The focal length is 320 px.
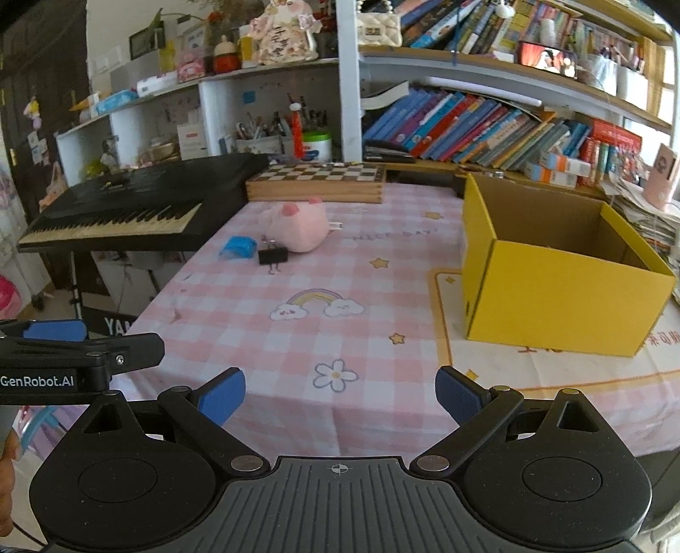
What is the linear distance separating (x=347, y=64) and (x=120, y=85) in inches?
37.74

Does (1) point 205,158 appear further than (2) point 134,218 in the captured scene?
Yes

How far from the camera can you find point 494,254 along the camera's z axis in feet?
0.803

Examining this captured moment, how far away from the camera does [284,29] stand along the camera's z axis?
515mm

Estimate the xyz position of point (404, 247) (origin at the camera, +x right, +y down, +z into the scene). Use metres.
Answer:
(0.094, -0.069, 0.465)

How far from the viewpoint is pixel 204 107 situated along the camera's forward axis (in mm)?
713

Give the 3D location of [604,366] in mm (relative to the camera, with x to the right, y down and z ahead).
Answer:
(296, 82, 258)

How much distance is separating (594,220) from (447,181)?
400 millimetres

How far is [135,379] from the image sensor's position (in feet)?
1.043

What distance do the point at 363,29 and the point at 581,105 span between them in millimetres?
673

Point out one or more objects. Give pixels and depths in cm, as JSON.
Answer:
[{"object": "open yellow cardboard box", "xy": [565, 294], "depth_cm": 24.5}, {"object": "black binder clip", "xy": [273, 255], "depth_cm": 43.6}, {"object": "wooden chessboard box", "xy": [319, 183], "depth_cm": 60.0}, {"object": "placemat", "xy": [531, 366], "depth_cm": 27.4}, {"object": "black Yamaha keyboard", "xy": [128, 209], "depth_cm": 65.0}, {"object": "pink plush pig", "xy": [300, 226], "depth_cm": 41.3}]

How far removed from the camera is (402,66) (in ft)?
2.388

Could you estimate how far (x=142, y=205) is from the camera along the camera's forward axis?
2.117 ft

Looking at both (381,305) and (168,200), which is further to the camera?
(168,200)

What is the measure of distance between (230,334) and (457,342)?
24.1cm

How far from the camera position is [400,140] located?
2.396 feet

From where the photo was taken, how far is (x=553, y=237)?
1.342 ft
